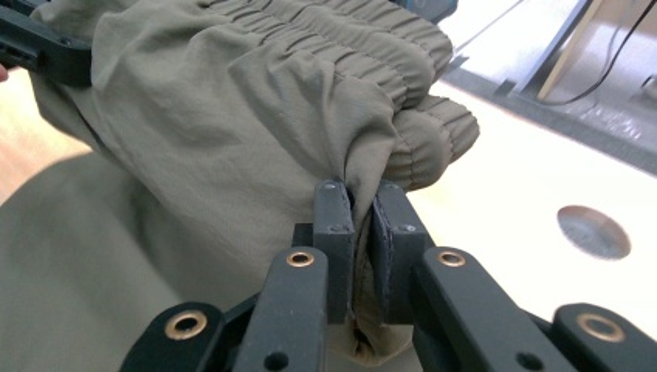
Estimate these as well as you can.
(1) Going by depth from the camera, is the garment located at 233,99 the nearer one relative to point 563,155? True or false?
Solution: true
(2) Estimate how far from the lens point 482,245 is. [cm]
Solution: 22.8 cm
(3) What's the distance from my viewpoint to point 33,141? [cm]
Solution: 30.4 cm
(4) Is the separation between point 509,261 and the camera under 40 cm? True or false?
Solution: true
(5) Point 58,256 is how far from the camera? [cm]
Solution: 22.1 cm
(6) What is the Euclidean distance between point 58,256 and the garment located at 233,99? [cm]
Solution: 19.1 cm
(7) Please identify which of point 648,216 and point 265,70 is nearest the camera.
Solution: point 265,70
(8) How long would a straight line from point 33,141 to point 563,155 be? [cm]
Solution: 46.4 cm
